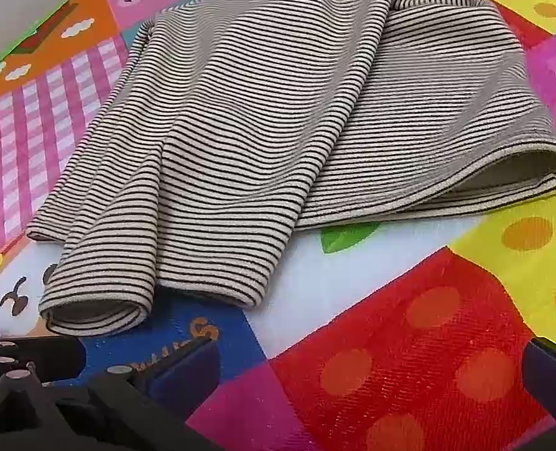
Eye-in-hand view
How distant is the surface at x=545, y=156 from the surface at x=472, y=77?
(A) 10 cm (B) 20 cm
A
Guess how far the surface at x=484, y=42 is from the lens.
(A) 54 cm (B) 28 cm (C) 14 cm
B
How much deeper does the surface at x=472, y=77 sit in the image than the surface at x=545, y=156?
(A) 22 cm (B) 5 cm (C) 8 cm (D) 13 cm
C
The surface at x=412, y=22 is how far from the camera?
(A) 10 cm (B) 29 cm (C) 17 cm
B
For this image, determine the depth of the surface at x=5, y=13.
(A) 126 cm (B) 38 cm (C) 21 cm (D) 69 cm
A
